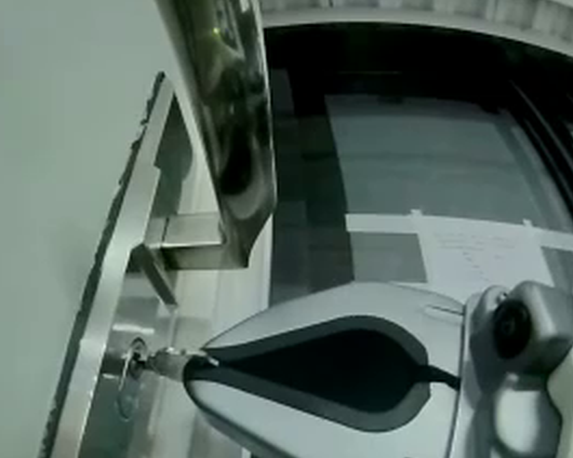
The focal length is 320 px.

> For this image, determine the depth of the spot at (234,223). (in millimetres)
145
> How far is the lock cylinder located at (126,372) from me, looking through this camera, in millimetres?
115
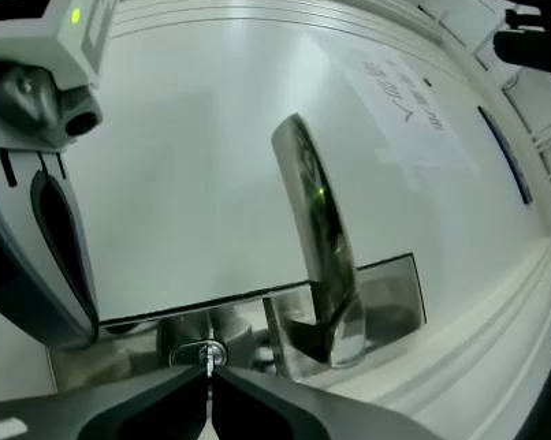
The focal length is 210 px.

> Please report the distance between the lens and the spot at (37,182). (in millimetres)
53
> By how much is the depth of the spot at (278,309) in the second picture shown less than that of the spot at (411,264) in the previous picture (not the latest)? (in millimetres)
612
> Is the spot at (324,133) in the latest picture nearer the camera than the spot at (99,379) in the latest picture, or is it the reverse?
spot at (99,379) in the latest picture
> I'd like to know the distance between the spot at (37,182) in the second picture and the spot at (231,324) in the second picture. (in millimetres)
135
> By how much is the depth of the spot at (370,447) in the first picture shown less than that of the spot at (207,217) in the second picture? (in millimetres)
58
